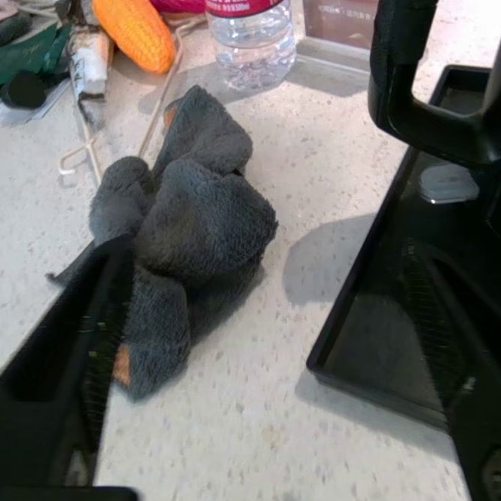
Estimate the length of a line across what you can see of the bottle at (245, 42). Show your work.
Actual size ≈ 5.9 cm
Edge pixels: (215, 46), (293, 37)
Size in pixels = √((293 - 215)² + (46 - 37)²) = 79 px
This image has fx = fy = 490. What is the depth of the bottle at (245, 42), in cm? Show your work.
Distance from the camera = focal length · actual size / size in pixels = 490 · 5.9 / 79 = 36.6 cm
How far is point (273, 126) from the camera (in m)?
0.356
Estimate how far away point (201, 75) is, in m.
0.416
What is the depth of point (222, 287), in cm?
25.7
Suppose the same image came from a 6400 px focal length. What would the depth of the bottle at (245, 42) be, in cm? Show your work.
Distance from the camera = focal length · actual size / size in pixels = 6400 · 5.9 / 79 = 478.0 cm
